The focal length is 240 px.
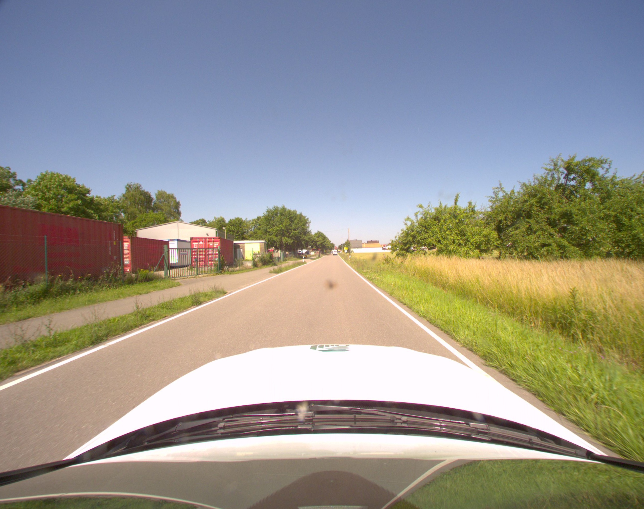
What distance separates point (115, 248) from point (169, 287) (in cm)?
327

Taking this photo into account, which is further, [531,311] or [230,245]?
[230,245]

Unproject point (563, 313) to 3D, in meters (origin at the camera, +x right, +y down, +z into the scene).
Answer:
(4.40, 1.10, 4.47)

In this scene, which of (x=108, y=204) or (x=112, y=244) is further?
(x=108, y=204)

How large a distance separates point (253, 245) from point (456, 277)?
40.1m

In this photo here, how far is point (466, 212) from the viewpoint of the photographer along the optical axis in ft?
55.1

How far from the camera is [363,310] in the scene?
6384 millimetres

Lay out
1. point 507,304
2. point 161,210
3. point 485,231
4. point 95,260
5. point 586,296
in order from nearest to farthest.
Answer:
1. point 586,296
2. point 507,304
3. point 95,260
4. point 485,231
5. point 161,210

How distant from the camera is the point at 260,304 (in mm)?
7364

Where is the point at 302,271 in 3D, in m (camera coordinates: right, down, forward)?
(-2.06, 1.53, 20.61)

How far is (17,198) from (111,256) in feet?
122

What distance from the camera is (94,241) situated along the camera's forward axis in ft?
33.7

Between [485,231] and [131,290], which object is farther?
[485,231]

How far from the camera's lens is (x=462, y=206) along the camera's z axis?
54.4 feet

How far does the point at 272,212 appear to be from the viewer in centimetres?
6149

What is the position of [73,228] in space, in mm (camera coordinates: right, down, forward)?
(-9791, -949, 9313)

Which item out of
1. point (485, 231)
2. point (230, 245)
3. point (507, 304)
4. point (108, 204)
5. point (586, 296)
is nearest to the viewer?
point (586, 296)

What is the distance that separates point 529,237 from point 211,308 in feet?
61.2

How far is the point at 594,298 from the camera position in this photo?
4345mm

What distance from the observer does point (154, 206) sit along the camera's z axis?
193 feet

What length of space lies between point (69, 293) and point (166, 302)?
3934mm

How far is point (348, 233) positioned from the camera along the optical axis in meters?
61.1

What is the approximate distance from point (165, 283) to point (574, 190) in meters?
26.8
